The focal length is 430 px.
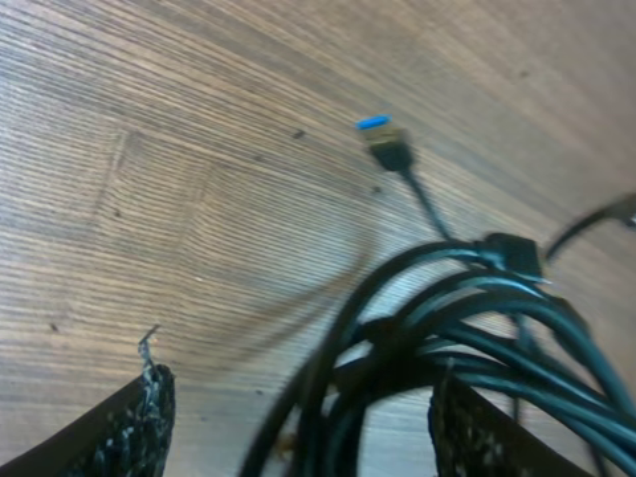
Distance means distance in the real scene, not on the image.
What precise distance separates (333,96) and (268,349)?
0.435ft

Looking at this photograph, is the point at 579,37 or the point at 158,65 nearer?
the point at 158,65

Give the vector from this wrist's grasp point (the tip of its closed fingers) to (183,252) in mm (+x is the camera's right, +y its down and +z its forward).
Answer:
(-57, -28, 96)

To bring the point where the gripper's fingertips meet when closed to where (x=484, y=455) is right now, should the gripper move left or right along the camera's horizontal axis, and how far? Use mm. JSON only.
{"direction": "right", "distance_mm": 30}

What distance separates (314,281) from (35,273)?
0.126 m

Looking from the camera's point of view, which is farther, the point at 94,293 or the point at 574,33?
the point at 574,33

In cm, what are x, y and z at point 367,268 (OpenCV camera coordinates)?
(2.8, 1.7, 24.2)

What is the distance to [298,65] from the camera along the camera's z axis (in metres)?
0.205

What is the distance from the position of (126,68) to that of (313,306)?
0.463ft

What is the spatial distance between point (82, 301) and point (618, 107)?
0.393 metres

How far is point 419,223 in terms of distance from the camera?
0.257 metres

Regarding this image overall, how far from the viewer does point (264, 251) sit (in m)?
0.210

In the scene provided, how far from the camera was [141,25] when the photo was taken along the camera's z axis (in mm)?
170

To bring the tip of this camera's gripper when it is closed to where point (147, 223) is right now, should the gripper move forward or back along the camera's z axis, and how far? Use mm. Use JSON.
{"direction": "forward", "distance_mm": 87}

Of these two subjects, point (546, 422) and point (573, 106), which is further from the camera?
point (546, 422)

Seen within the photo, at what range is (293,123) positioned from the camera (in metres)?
0.208

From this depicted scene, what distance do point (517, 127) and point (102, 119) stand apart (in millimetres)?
249

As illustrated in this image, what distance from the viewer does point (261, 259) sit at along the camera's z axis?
210 mm

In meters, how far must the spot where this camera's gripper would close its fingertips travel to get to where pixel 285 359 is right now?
0.135

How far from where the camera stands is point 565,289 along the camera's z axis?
34.0 cm

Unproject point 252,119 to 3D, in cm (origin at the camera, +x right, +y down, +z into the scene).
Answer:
(-3.0, -5.5, 19.8)

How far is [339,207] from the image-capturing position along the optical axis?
0.748 ft

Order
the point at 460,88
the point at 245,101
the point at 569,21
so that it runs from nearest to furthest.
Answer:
the point at 245,101, the point at 460,88, the point at 569,21

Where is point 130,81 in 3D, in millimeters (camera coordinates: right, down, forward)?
(-76, -63, 171)

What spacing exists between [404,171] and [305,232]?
70 millimetres

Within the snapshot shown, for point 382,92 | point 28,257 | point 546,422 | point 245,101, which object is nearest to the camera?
point 28,257

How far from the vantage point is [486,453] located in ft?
0.225
